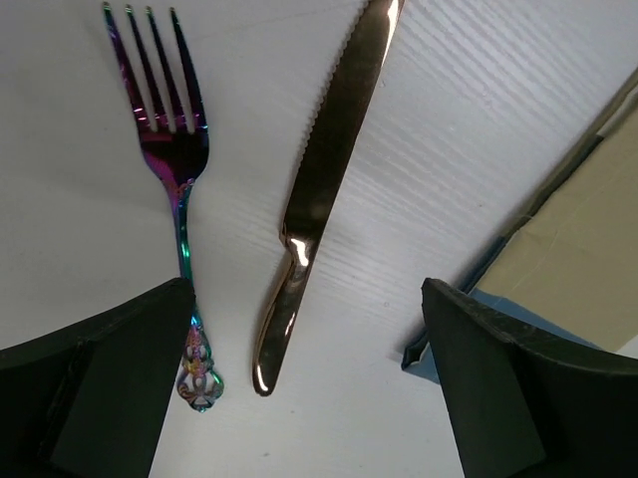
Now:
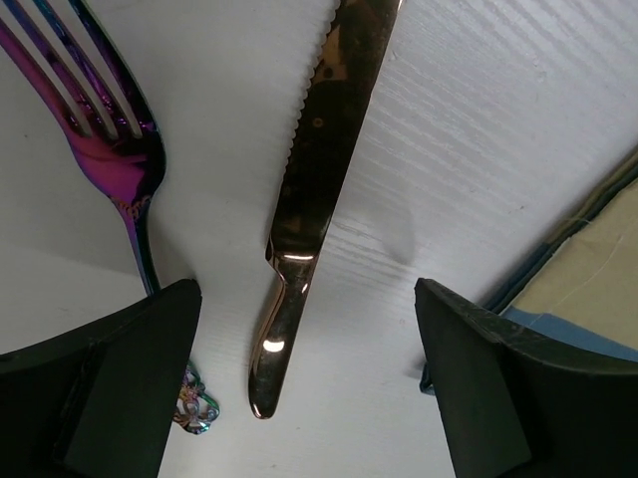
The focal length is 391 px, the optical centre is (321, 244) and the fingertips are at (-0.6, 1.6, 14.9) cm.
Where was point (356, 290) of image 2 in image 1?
[350, 272]
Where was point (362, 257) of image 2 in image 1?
[355, 242]
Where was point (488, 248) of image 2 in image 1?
[456, 239]
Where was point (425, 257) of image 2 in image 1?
[406, 244]
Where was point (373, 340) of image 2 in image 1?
[362, 321]
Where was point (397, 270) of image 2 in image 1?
[383, 256]
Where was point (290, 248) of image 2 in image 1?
[299, 229]
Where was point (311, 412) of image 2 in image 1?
[305, 394]
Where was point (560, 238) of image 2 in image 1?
[511, 231]
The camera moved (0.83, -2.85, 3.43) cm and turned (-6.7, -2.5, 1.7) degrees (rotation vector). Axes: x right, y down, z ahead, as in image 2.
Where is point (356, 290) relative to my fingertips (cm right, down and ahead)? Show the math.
Match in image 1: (350, 272)
Lens distortion: small
Without the rotation = (350, 272) rotated by (6.7, 2.5, -1.7) degrees = (367, 225)
Shift in y = 225 − 290 = -65 px
Pixels from centre = 225 − 244 = -19 px
Depth = (focal length × move down − pixels from centre × move ahead) / shift = (391 × (-2.85) − (-19) × 3.43) / (-65) = (-1114.35 − (-65.17)) / (-65) = -1049.18 / (-65) = 16.1 cm
Right of the camera = (x − centre x) × depth / focal length = (356 − 321) × 16.1 / 391 = 1.4 cm
Down from the camera = (y − centre y) × depth / focal length = (290 − 244) × 16.1 / 391 = 1.9 cm
From the fingertips = (right, down, depth) − fingertips = (1.4, 1.9, 16.1) − (-0.6, 1.6, 14.9) = (2.0, 0.3, 1.2) cm
Between the fingers? maybe
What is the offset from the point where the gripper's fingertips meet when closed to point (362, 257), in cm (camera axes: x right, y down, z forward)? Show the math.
Match in image 1: (355, 242)
Lens distortion: small
Without the rotation = (355, 242) rotated by (6.7, 2.5, -1.7) degrees = (372, 195)
Shift in y = 195 − 257 = -62 px
Pixels from centre = 195 − 244 = -49 px
Depth = (focal length × move down − pixels from centre × move ahead) / shift = (391 × (-2.85) − (-49) × 3.43) / (-62) = (-1114.35 − (-168.07)) / (-62) = -946.28 / (-62) = 15.3 cm
Right of the camera = (x − centre x) × depth / focal length = (362 − 321) × 15.3 / 391 = 1.6 cm
Down from the camera = (y − centre y) × depth / focal length = (257 − 244) × 15.3 / 391 = 0.5 cm
From the fingertips = (right, down, depth) − fingertips = (1.6, 0.5, 15.3) − (-0.6, 1.6, 14.9) = (2.2, -1.1, 0.4) cm
Between the fingers? maybe
